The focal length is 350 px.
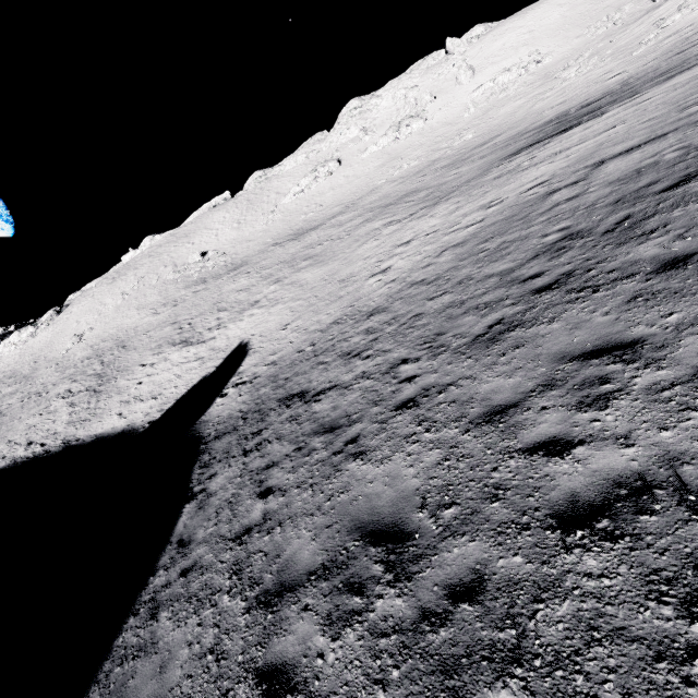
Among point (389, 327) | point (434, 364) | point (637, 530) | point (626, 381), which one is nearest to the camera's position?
point (637, 530)

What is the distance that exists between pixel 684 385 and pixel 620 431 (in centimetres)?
90

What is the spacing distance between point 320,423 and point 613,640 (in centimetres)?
736

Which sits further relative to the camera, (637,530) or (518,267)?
(518,267)

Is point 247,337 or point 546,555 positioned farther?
point 247,337

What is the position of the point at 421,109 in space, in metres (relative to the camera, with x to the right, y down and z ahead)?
(12.18, -40.21, 58.62)

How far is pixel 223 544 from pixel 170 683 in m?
2.41

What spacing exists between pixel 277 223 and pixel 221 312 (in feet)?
95.5

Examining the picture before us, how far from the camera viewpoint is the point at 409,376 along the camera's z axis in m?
8.44

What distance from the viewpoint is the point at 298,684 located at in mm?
3646

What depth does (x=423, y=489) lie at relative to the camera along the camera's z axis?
5.06 m

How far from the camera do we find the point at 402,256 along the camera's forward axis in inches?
793

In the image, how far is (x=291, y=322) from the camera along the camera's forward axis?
923 inches

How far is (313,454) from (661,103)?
21.4 m

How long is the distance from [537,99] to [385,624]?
55.0m

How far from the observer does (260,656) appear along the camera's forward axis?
423 cm

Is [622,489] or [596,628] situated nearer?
[596,628]

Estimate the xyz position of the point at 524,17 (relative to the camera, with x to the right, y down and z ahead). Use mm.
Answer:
(28385, -53676, 56594)

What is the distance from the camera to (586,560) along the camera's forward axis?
311cm

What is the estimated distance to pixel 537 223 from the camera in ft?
39.0

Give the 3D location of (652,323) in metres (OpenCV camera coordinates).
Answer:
(4.42, -0.37, 5.07)

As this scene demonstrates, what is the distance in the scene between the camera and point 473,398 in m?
6.12

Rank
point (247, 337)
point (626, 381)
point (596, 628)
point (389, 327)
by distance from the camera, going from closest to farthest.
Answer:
point (596, 628)
point (626, 381)
point (389, 327)
point (247, 337)
